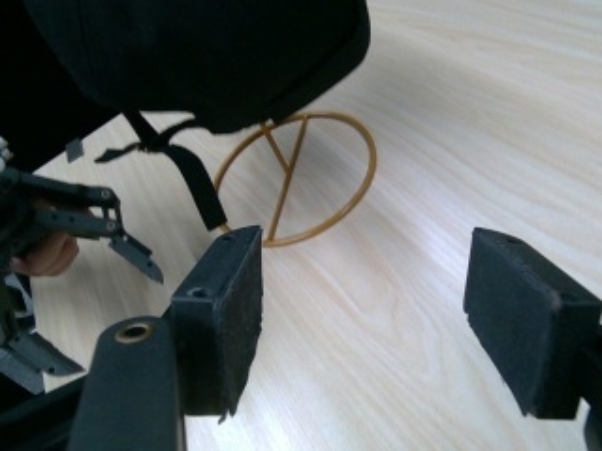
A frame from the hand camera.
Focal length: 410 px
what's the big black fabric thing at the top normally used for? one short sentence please it's worn on the head, often to keep the sun off.
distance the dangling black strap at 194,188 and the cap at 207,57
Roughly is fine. about 11 cm
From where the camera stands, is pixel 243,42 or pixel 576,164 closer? pixel 243,42
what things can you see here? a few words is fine black cap, round wire stand, robot grippers, wood-grain surface
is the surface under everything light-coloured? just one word yes
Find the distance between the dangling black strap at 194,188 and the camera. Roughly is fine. about 29 cm
